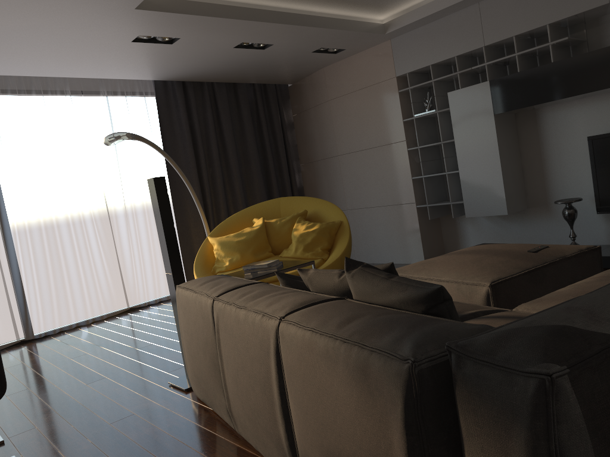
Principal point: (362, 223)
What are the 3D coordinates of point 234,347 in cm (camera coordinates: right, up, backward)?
(-51, -49, -207)

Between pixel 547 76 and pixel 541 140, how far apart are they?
729 mm

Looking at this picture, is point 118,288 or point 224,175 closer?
point 118,288

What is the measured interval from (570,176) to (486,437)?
4.34 meters

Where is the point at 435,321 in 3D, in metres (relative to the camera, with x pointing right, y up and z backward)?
(0.19, -0.25, -1.35)

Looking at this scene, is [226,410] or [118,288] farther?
[118,288]

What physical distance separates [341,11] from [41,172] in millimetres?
3430

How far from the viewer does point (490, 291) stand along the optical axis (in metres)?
2.89

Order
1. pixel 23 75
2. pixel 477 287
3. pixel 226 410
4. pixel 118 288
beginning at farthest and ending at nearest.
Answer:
pixel 118 288 > pixel 23 75 > pixel 477 287 > pixel 226 410

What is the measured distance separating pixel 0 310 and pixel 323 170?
3868mm

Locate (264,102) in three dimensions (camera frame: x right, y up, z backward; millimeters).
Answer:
(-1331, 1654, -7140)

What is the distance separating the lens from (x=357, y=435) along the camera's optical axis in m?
1.33

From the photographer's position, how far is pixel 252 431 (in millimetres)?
2057

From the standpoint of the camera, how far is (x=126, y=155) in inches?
238

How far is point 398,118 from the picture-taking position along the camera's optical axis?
5806mm

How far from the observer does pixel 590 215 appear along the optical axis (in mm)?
4848

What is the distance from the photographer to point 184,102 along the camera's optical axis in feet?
20.2

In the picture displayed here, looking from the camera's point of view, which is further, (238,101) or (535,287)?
(238,101)

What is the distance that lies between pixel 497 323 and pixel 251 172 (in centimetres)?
537

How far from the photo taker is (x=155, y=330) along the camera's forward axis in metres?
4.79

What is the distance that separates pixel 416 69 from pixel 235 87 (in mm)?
2539

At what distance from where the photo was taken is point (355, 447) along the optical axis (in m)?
1.34

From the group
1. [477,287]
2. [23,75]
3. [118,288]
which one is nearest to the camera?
[477,287]
